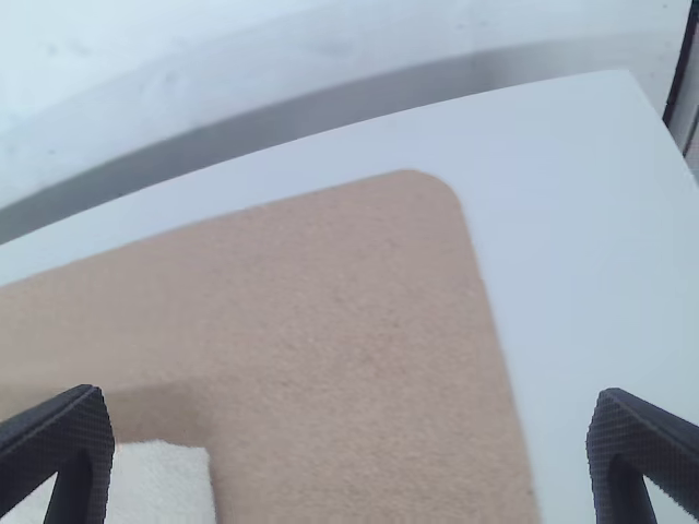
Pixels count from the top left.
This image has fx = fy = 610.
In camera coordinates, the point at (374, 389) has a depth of 13.9 inches.
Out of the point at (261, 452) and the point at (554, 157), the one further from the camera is the point at (554, 157).
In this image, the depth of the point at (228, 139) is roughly 30.5 inches.
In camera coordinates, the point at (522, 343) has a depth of 13.7 inches.
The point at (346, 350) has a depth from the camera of 14.5 inches.
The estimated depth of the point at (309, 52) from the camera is 26.2 inches.
